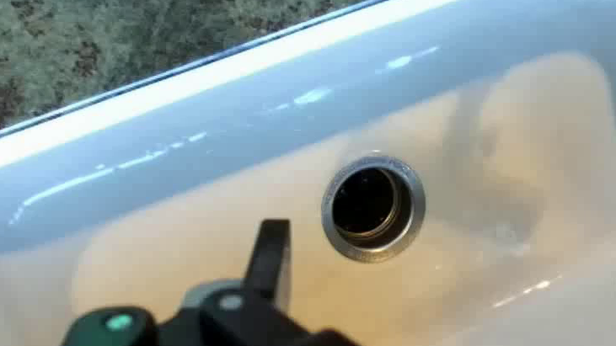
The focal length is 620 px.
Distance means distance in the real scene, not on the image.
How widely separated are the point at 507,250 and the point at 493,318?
0.257 ft

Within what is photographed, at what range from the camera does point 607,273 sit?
2.288ft

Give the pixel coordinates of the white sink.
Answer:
[301, 55]

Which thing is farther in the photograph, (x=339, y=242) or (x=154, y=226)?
(x=339, y=242)

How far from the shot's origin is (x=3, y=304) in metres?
0.526

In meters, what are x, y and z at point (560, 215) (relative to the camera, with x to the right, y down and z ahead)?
(0.288, 0.048, 0.691)

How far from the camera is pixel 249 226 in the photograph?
612 mm

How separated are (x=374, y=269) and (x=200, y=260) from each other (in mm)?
183

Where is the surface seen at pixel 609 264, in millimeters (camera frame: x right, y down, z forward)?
(351, 107, 702)

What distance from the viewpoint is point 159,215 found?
587 mm

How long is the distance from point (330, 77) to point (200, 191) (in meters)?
0.165

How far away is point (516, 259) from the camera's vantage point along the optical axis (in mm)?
689

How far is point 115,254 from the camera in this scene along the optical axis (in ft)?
1.907

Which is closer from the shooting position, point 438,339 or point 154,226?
point 154,226

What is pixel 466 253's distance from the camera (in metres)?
0.675

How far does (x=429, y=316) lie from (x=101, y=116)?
1.446 ft

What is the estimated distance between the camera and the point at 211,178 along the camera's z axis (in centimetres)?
59.3

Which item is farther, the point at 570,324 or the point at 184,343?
the point at 570,324
